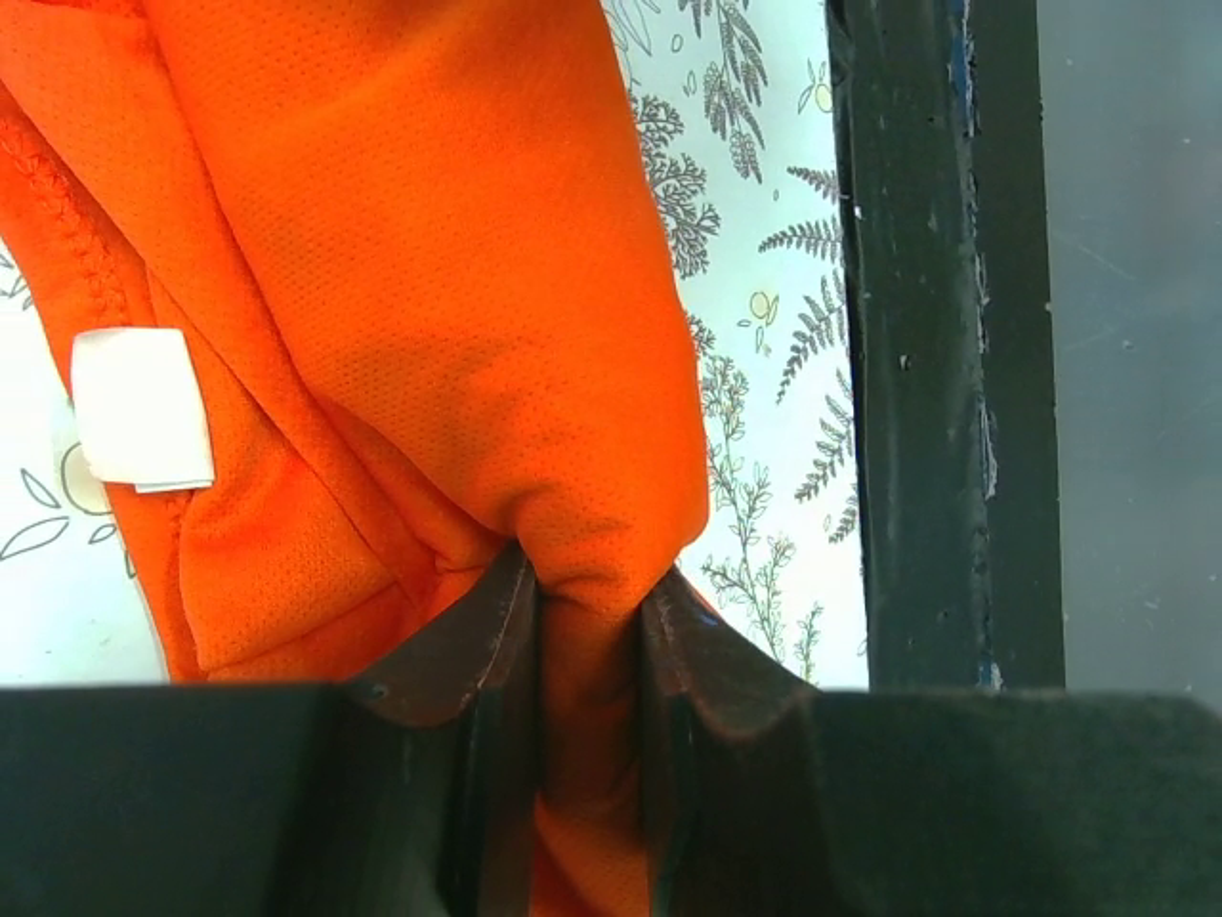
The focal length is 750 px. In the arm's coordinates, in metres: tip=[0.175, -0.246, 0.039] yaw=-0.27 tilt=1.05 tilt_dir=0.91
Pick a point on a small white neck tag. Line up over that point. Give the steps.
Small white neck tag: pixel (142, 421)
Spot straight below the gripper: (589, 555)
Error right in the picture: about -0.077 m
Error up in the picture: about 0.023 m
Picture right, in the arm's axes = (cos(yaw), sin(yaw)) = (cos(-0.27), sin(-0.27)) = (0.964, -0.267)
Picture up, in the arm's axes = (-sin(yaw), cos(yaw)) = (0.267, 0.964)
Move = error right * picture right + error up * picture up = -0.077 * (0.964, -0.267) + 0.023 * (0.267, 0.964) = (-0.068, 0.043) m
Target = tip + move = (0.175, -0.246) + (-0.068, 0.043) = (0.107, -0.203) m
Length of the move = sqrt((-0.068)^2 + 0.043^2) = 0.080 m
Lined up before the move (within 0.02 m)? 0.080 >= 0.02, so no
